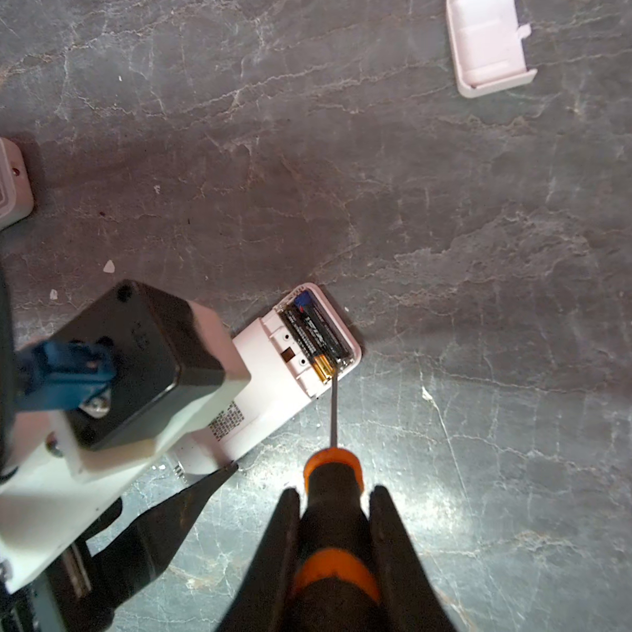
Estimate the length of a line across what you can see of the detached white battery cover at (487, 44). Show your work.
True size ≈ 3.7 cm
Edges: (451, 50), (522, 40)
Apparent size = √((522 - 451)² + (50 - 40)²) = 72 px
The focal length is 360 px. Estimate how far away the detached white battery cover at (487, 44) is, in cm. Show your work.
Depth = focal length × true size / apparent size = 360 × 3.7 / 72 = 18.5 cm
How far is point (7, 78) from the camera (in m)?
0.27
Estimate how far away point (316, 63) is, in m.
0.22
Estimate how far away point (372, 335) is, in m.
0.20
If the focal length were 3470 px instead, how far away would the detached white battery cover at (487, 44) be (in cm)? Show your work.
Depth = focal length × true size / apparent size = 3470 × 3.7 / 72 = 178.3 cm
